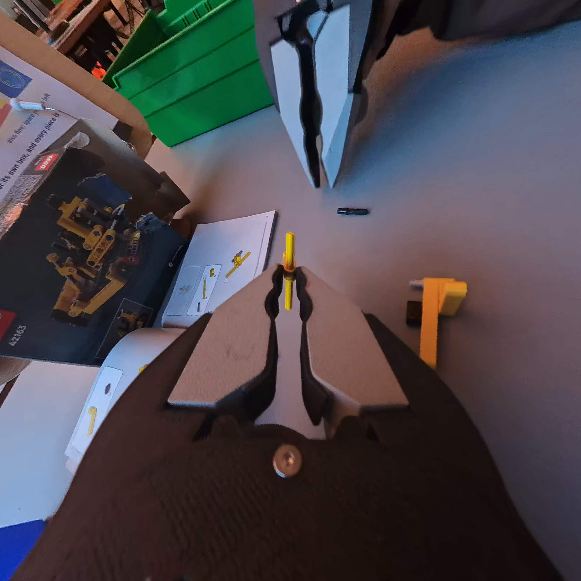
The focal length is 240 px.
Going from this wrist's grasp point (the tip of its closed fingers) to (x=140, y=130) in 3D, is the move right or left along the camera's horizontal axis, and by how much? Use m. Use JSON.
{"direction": "left", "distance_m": 0.183}

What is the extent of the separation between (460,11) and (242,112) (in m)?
0.246

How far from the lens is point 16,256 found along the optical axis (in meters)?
0.154

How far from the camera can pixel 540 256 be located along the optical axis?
5.48 inches

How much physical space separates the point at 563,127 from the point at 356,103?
0.137m

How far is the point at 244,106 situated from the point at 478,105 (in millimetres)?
269

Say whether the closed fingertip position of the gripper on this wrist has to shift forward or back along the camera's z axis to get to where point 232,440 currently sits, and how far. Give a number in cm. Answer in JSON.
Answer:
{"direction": "back", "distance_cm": 9.9}

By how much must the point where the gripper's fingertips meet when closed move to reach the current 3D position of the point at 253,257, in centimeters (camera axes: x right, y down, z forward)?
(-3.4, -1.6, 7.2)

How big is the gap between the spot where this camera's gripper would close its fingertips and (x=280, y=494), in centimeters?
11.9

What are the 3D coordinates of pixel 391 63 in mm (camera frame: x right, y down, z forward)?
(107, -242, 260)

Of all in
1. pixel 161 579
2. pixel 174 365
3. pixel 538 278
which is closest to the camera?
pixel 161 579

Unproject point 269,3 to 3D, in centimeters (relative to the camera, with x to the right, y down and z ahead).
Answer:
(-1.4, -19.1, 16.2)

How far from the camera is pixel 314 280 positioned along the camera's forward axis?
4.56 inches

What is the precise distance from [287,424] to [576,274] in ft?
0.600

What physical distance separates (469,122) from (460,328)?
0.169 meters

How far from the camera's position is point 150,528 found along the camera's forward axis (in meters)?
0.041

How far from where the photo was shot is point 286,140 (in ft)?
0.918

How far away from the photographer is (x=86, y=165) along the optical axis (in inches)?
7.09

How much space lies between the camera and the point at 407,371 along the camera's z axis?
0.073 m

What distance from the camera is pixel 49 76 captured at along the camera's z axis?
0.250 meters

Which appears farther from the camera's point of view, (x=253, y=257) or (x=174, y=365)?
(x=253, y=257)

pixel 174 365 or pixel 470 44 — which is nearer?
pixel 174 365

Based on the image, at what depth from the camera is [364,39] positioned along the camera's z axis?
0.141m

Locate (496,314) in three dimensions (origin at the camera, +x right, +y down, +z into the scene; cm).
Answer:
(11.5, 1.4, 13.7)

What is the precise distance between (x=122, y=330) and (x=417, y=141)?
30.5 cm

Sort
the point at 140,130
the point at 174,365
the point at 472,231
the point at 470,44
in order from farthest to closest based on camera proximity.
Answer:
the point at 140,130, the point at 470,44, the point at 472,231, the point at 174,365

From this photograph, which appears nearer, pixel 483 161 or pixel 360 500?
pixel 360 500
